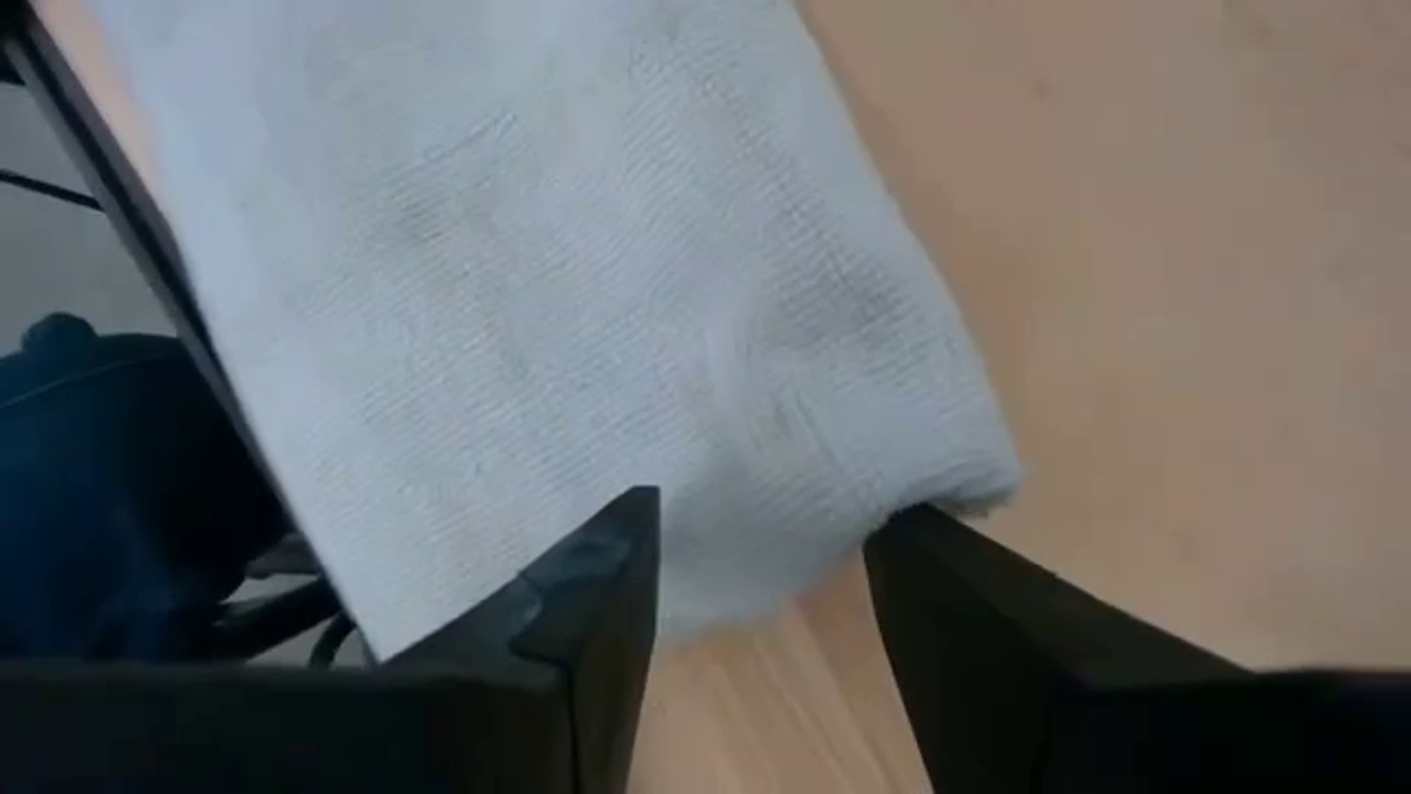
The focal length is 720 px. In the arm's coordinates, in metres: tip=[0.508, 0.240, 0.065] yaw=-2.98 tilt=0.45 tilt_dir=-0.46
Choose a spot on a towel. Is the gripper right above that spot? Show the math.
Towel: at (927, 477)
Going straight down, the gripper lands at: (847, 445)
Error right in the image ≈ 0.022 m
Error up in the image ≈ 0.005 m, ignoring height (the point only appears below the landing spot because of the viewpoint)
Image right, in the arm's axes = (cos(yaw), sin(yaw)) = (cos(-2.98), sin(-2.98)) = (-0.987, -0.161)
Image up, in the arm's axes = (-sin(yaw), cos(yaw)) = (0.161, -0.987)
Move = error right × image right + error up × image up = 0.022 × (-0.987, -0.161) + 0.005 × (0.161, -0.987) = (-0.021, -0.008) m
Target = tip + move = (0.508, 0.240) + (-0.021, -0.008) = (0.487, 0.232) m
Distance to move = √((-0.021)² + (-0.008)²) = 0.022 m
Lined up (within 0.02 m)? 0.022 ≥ 0.02, so no
